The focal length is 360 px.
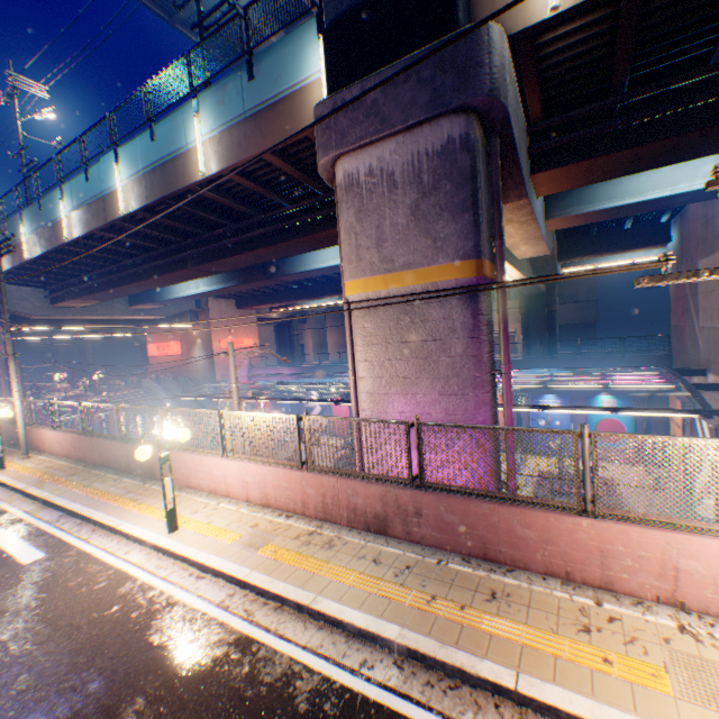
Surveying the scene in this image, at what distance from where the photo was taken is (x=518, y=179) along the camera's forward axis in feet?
28.4

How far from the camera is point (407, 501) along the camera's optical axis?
6414 millimetres

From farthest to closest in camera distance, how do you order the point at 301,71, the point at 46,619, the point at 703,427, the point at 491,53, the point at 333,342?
the point at 333,342
the point at 703,427
the point at 301,71
the point at 491,53
the point at 46,619

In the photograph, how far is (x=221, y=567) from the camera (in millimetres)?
6207

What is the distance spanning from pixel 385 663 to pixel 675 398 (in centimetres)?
2035

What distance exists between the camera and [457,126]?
22.7 feet

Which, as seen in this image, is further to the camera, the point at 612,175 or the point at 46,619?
the point at 612,175

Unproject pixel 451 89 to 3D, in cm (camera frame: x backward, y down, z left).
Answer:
(-680, -511, -173)

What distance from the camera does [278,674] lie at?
4359 mm

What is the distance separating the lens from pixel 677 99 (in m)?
8.32

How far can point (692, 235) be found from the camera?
17156 mm

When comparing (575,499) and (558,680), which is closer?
(558,680)

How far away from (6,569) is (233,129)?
12135 mm

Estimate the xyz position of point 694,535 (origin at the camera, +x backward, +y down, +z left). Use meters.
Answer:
(-4.45, 2.17, -4.15)

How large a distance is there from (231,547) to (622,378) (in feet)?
81.9

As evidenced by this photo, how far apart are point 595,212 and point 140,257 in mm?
21746

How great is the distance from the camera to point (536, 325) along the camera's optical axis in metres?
34.0

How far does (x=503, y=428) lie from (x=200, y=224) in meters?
16.0

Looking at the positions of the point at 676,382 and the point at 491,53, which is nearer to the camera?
the point at 491,53

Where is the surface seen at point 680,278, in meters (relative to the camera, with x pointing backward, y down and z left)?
(-3.66, -0.83, -3.26)

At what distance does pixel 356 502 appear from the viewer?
6.98 m

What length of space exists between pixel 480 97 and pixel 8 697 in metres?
11.2

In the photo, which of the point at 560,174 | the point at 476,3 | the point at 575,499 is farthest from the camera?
the point at 560,174
